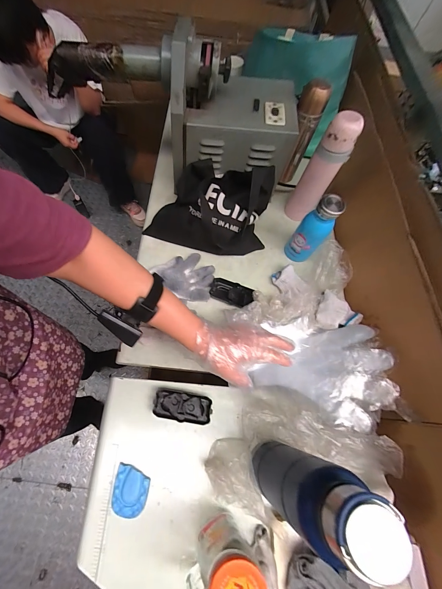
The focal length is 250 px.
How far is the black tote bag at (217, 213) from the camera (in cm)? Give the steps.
Edge pixels: (143, 233), (274, 167)
Real size ≈ 36.1 cm
Apparent size = √((274 - 143)² + (233 - 167)²) = 147 px
Depth = focal length · real size / apparent size = 250 · 36.1 / 147 = 61.4 cm
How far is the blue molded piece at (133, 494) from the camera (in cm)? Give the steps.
Edge pixels: (134, 466), (124, 518)
Real size ≈ 9.4 cm
Apparent size = √((134 - 124)² + (518 - 466)²) = 53 px
Depth = focal length · real size / apparent size = 250 · 9.4 / 53 = 44.3 cm
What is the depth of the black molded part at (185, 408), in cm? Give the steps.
Edge pixels: (153, 399), (211, 413)
Real size ≈ 11.7 cm
Apparent size = √((211 - 153)² + (413 - 399)²) = 60 px
Depth = focal length · real size / apparent size = 250 · 11.7 / 60 = 48.8 cm
